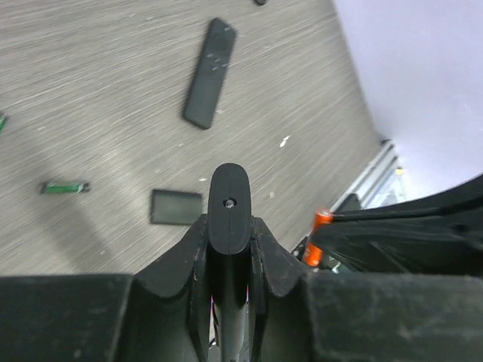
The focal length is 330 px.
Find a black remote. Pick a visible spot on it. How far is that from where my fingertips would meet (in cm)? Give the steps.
Where the fingertips would meet: pixel (226, 221), depth: about 14.9 cm
Black remote: pixel (203, 96), depth: about 40.7 cm
Forward = object depth - fingertip depth = 40.7 - 14.9 = 25.8 cm
Right of the fingertips: about -3.4 cm
Down from the fingertips: about -12.3 cm
Total distance = sqrt(forward^2 + right^2 + down^2) = sqrt(25.8^2 + (-3.4)^2 + (-12.3)^2) = 28.8 cm
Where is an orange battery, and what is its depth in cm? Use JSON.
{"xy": [313, 253], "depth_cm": 23.5}
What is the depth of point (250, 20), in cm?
48.4
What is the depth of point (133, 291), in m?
0.038
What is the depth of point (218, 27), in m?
0.428
